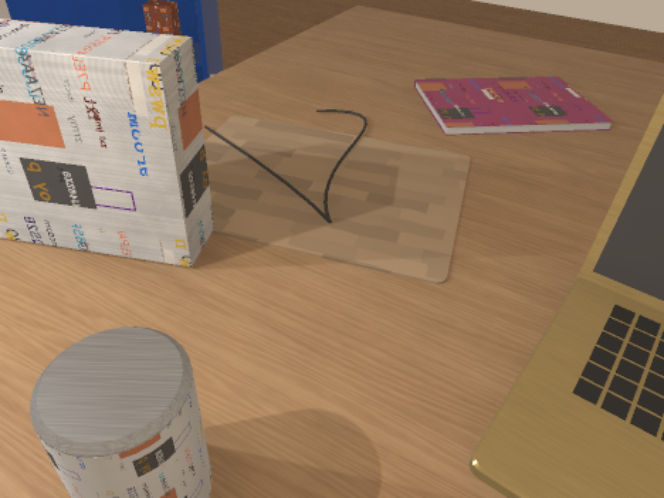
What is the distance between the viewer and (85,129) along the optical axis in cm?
40.4

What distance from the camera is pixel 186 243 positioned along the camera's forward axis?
18.12 inches

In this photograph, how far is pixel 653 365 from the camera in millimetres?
403

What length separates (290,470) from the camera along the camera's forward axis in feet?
1.116

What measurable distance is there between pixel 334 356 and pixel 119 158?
0.227 meters

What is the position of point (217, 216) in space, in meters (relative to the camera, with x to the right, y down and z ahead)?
(-0.116, -0.033, 0.539)

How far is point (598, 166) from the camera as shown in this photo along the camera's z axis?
25.75 inches

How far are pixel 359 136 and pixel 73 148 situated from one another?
358mm

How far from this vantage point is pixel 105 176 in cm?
43.0

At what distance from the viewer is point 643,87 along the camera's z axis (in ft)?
2.811

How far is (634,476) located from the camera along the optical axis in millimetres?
336

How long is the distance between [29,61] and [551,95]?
0.680 metres

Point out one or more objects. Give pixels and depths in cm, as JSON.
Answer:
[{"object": "can", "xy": [126, 437], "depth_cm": 23.3}, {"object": "box", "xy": [70, 132], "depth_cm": 40.8}, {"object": "book", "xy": [508, 105], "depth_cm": 75.2}]

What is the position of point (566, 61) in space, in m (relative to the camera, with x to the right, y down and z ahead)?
(0.407, -0.326, 0.934)

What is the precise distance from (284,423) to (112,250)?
0.768ft
